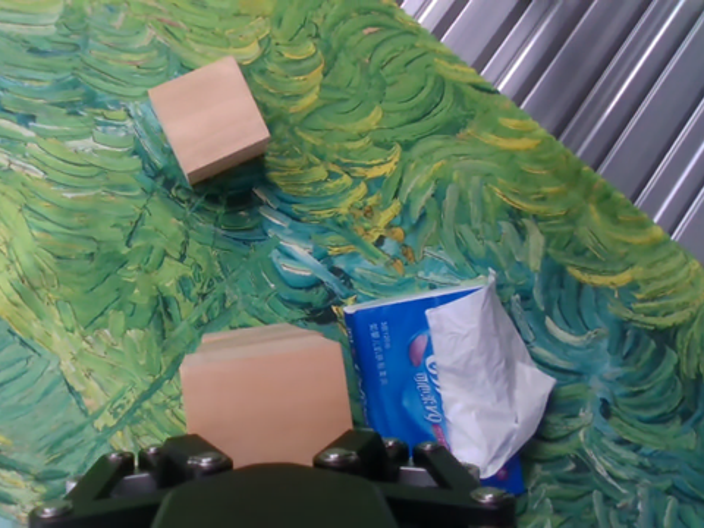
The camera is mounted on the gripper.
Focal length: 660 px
(1) How wide is the block at (203, 103) from the gripper's point of view? Use centimetres. Format: JSON
Solution: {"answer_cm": 6.2}
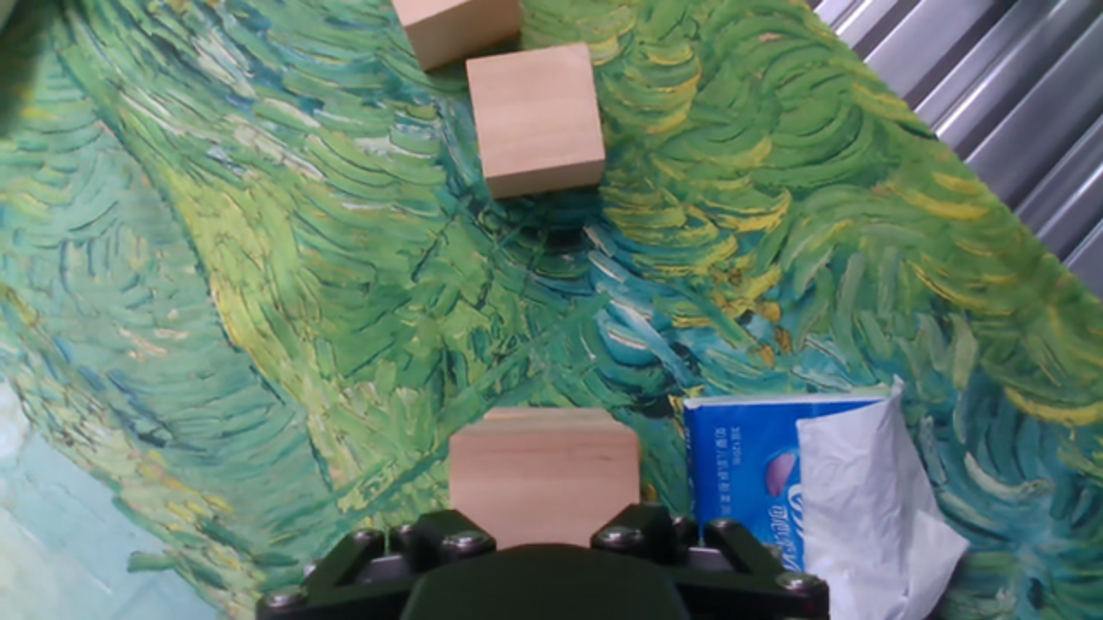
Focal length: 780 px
(2) How wide is the light tan block at (535, 93) from the gripper's point of view? Use centimetres. Format: JSON
Solution: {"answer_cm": 5.9}
